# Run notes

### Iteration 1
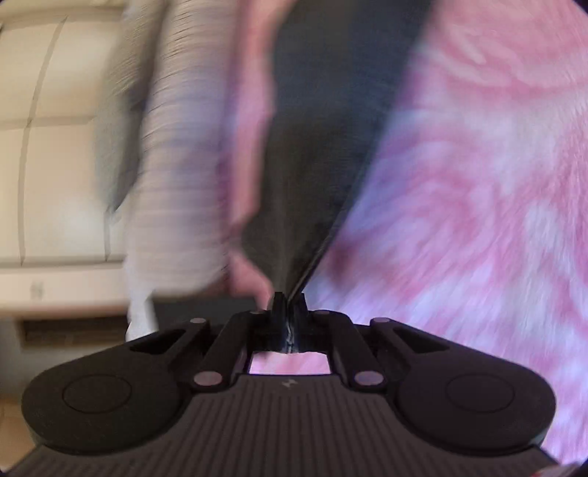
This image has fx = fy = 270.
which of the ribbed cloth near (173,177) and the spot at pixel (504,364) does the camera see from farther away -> ribbed cloth near (173,177)
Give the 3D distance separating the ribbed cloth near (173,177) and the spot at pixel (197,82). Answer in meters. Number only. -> 0.117

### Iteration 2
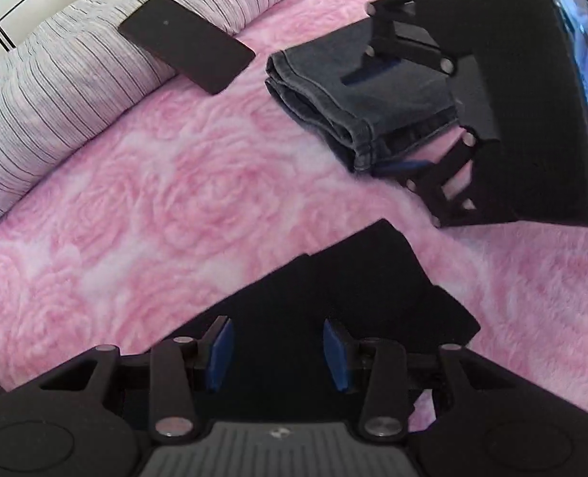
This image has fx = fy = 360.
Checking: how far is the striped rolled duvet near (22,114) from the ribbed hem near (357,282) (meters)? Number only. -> 0.432
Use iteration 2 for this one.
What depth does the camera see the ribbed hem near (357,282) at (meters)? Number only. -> 0.206
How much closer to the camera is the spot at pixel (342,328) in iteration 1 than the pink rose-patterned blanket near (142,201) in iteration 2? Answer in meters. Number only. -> 0.227
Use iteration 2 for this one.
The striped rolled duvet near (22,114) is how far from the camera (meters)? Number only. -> 0.325
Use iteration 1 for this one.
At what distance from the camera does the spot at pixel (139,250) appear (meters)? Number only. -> 0.279
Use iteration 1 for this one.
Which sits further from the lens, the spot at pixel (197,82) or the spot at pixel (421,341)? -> spot at pixel (197,82)
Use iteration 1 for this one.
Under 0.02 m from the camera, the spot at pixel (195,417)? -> nope
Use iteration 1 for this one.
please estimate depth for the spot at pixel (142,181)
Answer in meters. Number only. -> 0.272
